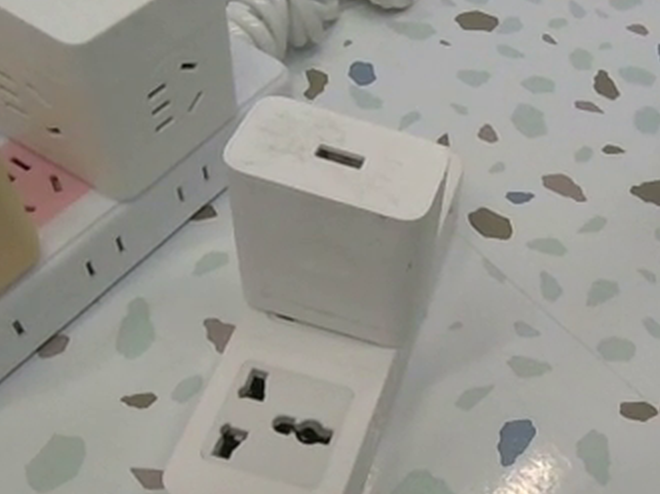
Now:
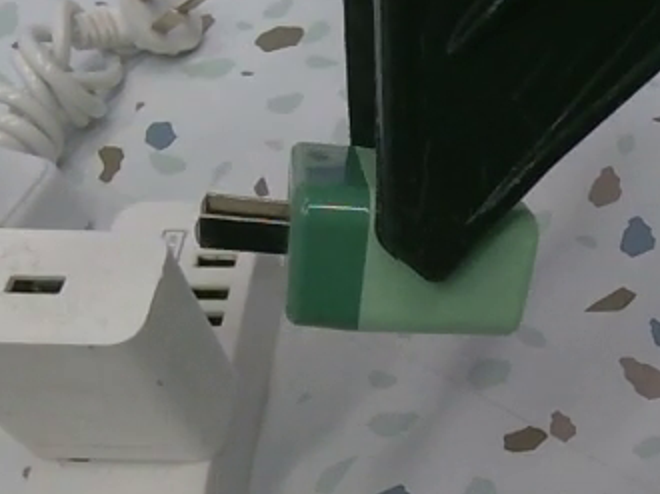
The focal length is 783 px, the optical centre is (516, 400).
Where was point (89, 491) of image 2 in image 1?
[292, 345]
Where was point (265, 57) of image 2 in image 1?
[461, 33]
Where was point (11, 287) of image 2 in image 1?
[318, 152]
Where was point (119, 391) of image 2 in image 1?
[380, 261]
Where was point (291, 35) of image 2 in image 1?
[487, 21]
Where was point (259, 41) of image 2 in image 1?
[458, 18]
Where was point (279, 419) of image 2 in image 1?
[432, 337]
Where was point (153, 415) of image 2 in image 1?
[388, 291]
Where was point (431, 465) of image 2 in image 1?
[556, 410]
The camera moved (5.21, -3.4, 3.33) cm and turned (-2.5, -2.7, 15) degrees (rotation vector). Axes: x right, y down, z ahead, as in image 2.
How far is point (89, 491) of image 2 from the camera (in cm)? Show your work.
Same point in image 1: (292, 345)
Lens distortion: small
Corrected for the turn = (292, 345) rotated by (2.5, 2.7, -15) degrees = (320, 366)
Shift in x = 320 - 89 = 231 px
Pixels from centre = 320 - 516 = -196 px
Depth = (focal length * move right - pixels from centre * move ahead) / shift = (783 * 5.21 - (-196) * 3.33) / 231 = (4079.43 - (-652.68)) / 231 = 4732.11 / 231 = 20.5 cm
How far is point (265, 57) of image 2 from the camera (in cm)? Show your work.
Same point in image 1: (461, 33)
Lens distortion: small
Corrected for the turn = (461, 33) rotated by (2.5, 2.7, -15) degrees = (398, 15)
Shift in x = 398 - 265 = 133 px
Pixels from centre = 398 - 516 = -118 px
Depth = (focal length * move right - pixels from centre * move ahead) / shift = (783 * 5.21 - (-118) * 3.33) / 133 = (4079.43 - (-392.94)) / 133 = 4472.37 / 133 = 33.6 cm
